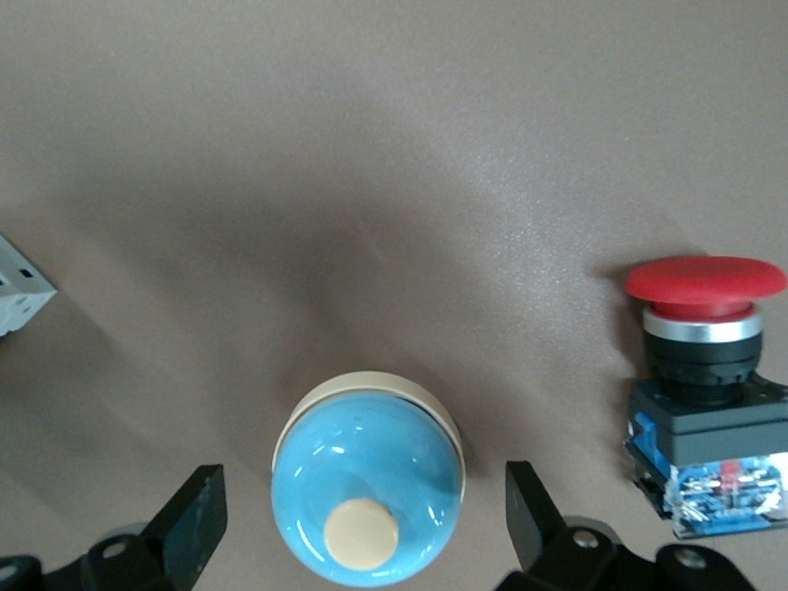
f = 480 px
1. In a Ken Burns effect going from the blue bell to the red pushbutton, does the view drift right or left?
right
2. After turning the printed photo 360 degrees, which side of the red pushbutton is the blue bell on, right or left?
left
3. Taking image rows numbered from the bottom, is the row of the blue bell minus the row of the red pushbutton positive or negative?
negative
